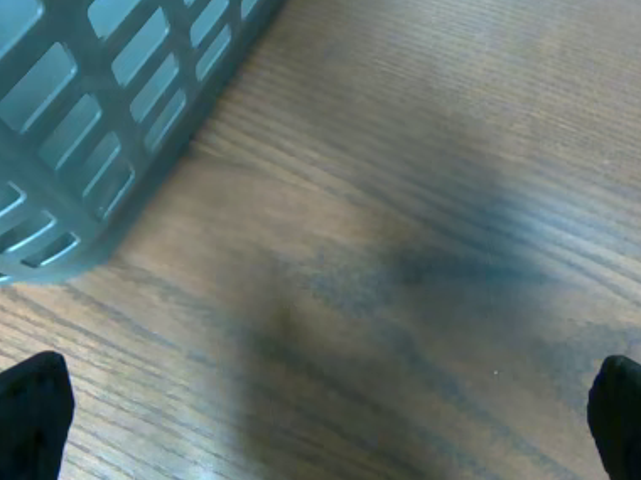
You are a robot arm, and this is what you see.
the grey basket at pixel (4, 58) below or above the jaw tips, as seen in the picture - above
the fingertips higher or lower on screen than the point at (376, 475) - higher
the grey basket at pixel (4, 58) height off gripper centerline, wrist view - up by 0.05 m
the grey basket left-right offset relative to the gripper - left by 0.07 m
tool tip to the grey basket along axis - 0.05 m
